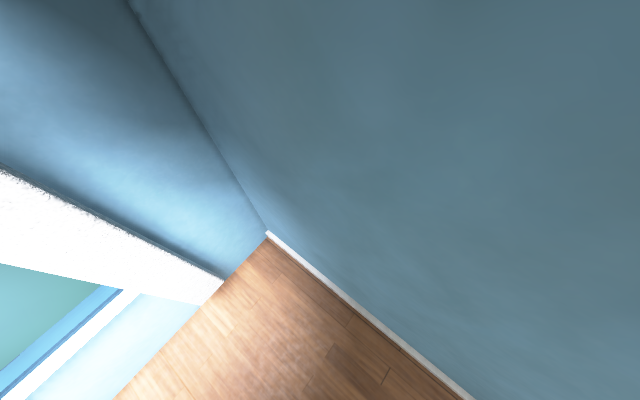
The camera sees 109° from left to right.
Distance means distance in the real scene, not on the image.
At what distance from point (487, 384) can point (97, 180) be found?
1.899 meters

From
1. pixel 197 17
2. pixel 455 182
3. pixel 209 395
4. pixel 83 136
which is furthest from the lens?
pixel 209 395

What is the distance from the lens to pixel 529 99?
24.1 centimetres

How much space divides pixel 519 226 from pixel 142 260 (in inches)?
52.33

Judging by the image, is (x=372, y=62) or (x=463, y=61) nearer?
(x=463, y=61)

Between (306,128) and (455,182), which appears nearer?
(455,182)

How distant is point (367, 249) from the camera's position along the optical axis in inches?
33.76

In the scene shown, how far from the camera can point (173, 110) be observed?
0.954m

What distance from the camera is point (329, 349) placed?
1775mm

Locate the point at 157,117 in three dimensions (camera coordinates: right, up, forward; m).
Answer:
(-0.645, 0.328, 0.921)

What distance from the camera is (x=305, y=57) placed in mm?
396

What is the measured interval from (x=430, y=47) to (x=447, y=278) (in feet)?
1.862

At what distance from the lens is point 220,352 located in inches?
70.79

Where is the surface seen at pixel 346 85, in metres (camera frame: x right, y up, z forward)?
(0.044, 0.189, 0.382)

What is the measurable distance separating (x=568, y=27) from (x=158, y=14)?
2.782 ft

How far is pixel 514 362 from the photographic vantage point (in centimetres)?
72.5

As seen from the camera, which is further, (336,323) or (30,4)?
(336,323)

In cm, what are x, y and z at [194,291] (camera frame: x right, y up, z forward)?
(-81.7, -59.5, 150.9)

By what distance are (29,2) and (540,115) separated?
1.062 meters

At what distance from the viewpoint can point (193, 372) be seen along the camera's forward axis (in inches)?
68.59

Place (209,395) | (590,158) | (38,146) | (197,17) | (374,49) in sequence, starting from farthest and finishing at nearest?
(209,395) > (38,146) > (197,17) > (374,49) > (590,158)

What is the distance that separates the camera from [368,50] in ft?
1.035

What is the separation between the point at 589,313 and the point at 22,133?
4.558 feet
